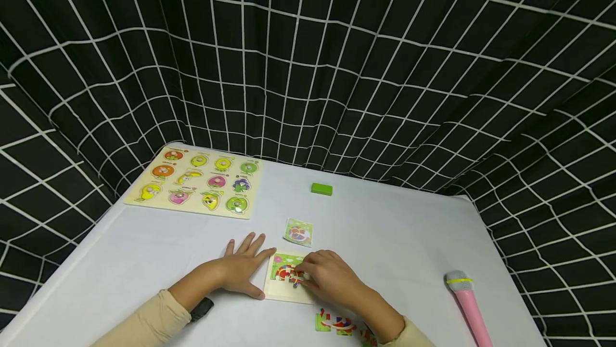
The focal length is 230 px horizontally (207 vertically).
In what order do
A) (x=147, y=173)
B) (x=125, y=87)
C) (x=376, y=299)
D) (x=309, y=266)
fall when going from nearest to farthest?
1. (x=376, y=299)
2. (x=309, y=266)
3. (x=125, y=87)
4. (x=147, y=173)

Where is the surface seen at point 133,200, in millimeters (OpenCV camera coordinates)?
(-400, 70, 540)

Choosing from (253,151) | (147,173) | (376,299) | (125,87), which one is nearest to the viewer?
(376,299)

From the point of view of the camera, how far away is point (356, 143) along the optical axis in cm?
62.9

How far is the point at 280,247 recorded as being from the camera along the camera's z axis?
20.83 inches

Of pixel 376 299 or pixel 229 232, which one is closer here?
pixel 376 299

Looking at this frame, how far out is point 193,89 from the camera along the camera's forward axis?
0.552m

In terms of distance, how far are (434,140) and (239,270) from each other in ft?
1.975

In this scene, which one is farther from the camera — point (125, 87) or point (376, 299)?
point (125, 87)

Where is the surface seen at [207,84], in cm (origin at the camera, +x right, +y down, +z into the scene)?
(-22.1, -22.9, 53.4)

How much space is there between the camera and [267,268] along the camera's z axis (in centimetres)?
49.2

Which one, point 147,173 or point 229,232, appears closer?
point 229,232

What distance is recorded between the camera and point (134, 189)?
0.562 meters

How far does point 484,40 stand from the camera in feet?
1.355

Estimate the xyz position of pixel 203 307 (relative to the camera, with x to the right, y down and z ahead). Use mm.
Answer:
(-173, 260, 400)

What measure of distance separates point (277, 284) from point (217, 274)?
149 millimetres

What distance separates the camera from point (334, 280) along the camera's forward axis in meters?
0.398

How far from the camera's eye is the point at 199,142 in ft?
2.282

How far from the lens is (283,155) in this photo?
0.703 meters

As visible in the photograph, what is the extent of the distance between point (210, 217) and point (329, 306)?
337 millimetres

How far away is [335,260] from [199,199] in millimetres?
364

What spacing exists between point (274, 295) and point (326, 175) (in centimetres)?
39.8

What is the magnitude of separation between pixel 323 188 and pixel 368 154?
0.170 meters
